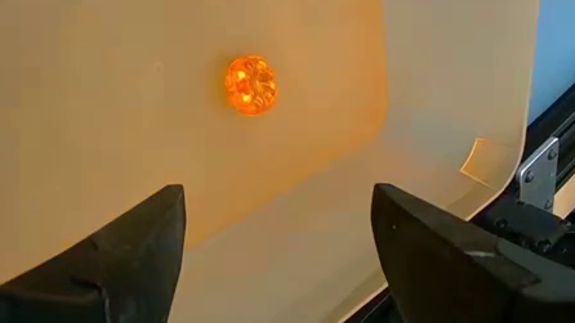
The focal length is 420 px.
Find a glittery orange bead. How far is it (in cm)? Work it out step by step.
Position in the image: (249, 84)
Edge pixels: (247, 56), (254, 114)
Apparent span = sqrt((254 - 247)^2 + (114 - 56)^2) = 58 px
True span ≈ 2.4 cm
Depth = focal length * true span / apparent span = 420 * 2.4 / 58 = 17.4 cm
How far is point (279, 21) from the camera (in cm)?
17.4
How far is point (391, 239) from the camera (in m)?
0.10
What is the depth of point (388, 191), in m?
0.10
